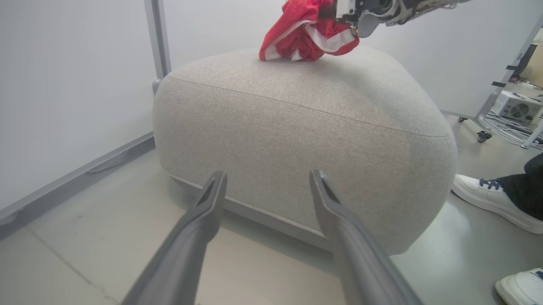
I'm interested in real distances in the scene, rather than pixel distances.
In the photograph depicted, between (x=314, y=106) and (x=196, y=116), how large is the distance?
198 millimetres

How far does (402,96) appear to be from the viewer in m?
0.316

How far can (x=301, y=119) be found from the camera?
0.298m

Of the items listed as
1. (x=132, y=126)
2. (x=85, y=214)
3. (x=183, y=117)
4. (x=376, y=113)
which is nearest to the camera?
(x=376, y=113)

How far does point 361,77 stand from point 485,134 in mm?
1144

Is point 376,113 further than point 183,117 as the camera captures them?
No

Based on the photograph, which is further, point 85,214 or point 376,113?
point 85,214

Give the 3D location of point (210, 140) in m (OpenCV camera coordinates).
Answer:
(-0.104, -0.012, 0.359)

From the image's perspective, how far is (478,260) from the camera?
46.5 cm

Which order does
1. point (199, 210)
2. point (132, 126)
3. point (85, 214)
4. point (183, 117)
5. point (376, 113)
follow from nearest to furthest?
point (199, 210) → point (376, 113) → point (183, 117) → point (85, 214) → point (132, 126)

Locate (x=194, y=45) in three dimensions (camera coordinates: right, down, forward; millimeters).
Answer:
(-282, -383, 767)

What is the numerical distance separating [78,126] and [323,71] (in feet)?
1.892

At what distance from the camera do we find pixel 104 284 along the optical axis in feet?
1.193

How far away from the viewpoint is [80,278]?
14.42 inches

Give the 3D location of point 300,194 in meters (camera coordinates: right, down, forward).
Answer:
(0.049, 0.076, 0.337)

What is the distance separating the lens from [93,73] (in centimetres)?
48.0

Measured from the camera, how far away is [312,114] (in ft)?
0.970

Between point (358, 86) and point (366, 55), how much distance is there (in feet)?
0.820

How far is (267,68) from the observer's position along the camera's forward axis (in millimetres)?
372

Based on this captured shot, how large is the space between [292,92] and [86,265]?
1.664 ft

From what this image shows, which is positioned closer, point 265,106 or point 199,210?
point 199,210

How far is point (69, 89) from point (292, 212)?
21.66 inches

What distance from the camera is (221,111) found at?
1.101 feet
